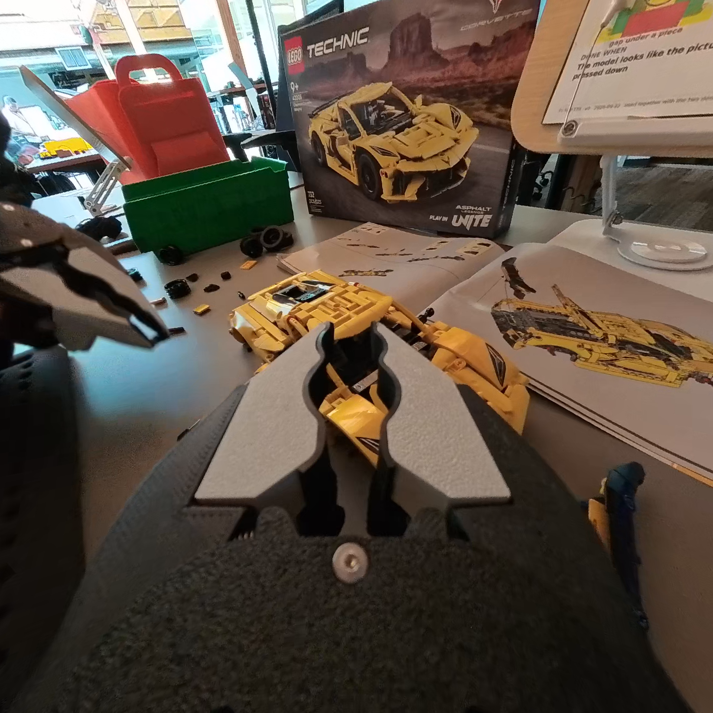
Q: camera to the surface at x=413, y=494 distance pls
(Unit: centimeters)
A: 6.9
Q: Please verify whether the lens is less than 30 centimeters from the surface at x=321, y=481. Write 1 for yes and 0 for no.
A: 1
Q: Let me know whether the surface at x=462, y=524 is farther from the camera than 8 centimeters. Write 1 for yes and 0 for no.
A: 0
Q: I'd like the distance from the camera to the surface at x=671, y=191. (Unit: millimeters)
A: 2166
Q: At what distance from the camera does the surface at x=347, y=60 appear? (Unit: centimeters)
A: 42.2
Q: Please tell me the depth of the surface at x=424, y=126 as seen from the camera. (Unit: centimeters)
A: 40.4
